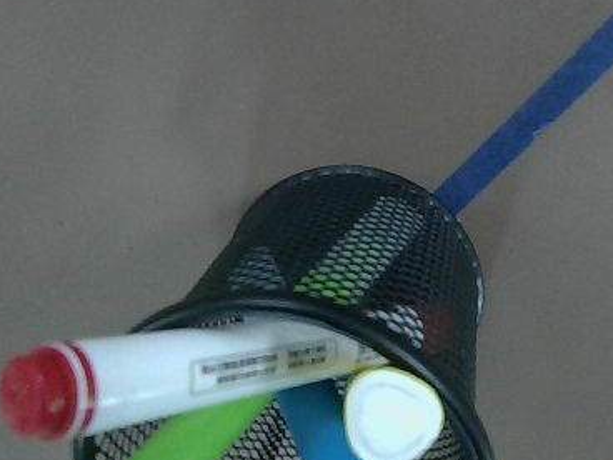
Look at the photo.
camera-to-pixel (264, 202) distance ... 230 millimetres
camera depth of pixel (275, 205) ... 217 millimetres
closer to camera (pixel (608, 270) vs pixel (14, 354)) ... pixel (608, 270)
